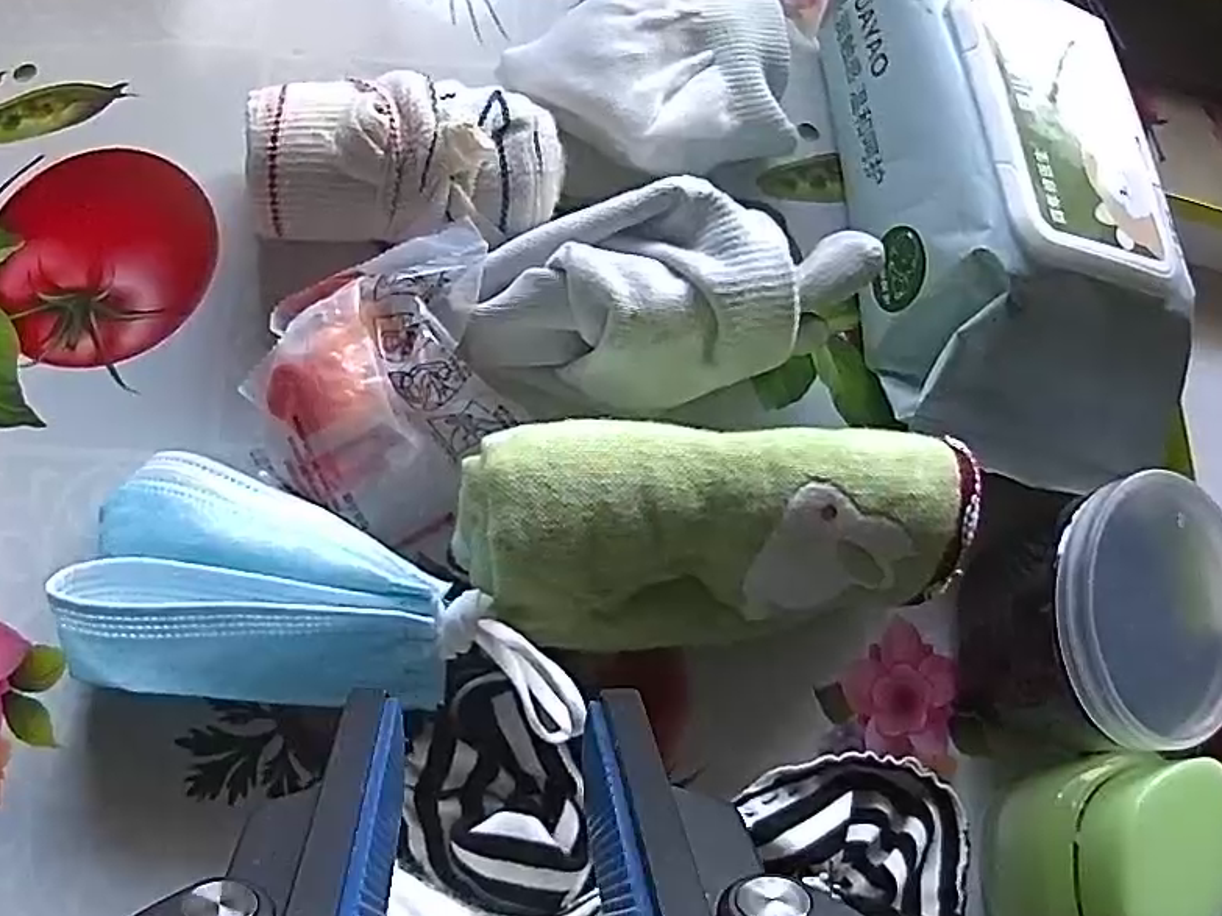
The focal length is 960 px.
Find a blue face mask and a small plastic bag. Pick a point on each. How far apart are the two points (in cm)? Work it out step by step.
Blue face mask: pixel (217, 587), depth ≈ 19.2 cm
Small plastic bag: pixel (373, 411), depth ≈ 20.9 cm
Gap in the image plane ≈ 4.8 cm
Depth gap = 20.9 - 19.2 = 1.7 cm
Distance = √(gap in the image plane² + depth gap²) = √(4.8² + 1.7²) = 5.1 cm
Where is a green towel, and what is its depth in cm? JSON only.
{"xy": [598, 531], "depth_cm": 18.7}
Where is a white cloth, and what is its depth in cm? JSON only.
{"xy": [667, 66], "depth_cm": 23.8}
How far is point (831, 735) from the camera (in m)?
0.233
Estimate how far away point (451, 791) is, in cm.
19.8
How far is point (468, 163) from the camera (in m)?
0.219
